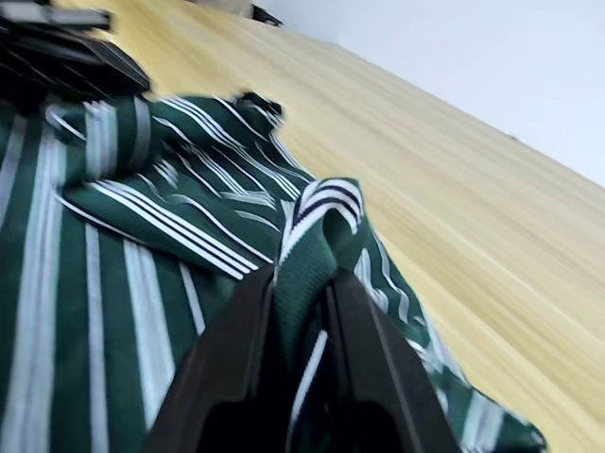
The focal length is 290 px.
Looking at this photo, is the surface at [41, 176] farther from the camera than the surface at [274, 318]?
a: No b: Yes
b
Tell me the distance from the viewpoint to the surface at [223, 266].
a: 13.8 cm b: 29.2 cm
a
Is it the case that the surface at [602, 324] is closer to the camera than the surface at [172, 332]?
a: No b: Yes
a
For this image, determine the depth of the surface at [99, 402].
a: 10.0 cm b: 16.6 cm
a
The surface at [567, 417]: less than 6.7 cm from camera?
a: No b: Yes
a
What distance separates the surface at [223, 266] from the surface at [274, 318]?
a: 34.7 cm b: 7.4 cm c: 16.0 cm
b
